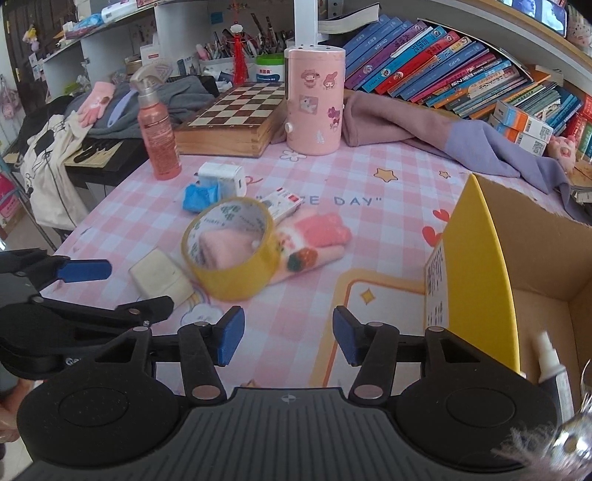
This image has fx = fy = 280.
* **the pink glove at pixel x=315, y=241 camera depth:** 25.8cm
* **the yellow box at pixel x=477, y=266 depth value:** 14.2cm
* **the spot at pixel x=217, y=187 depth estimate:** 30.1cm
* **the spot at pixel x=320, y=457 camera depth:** 3.8cm
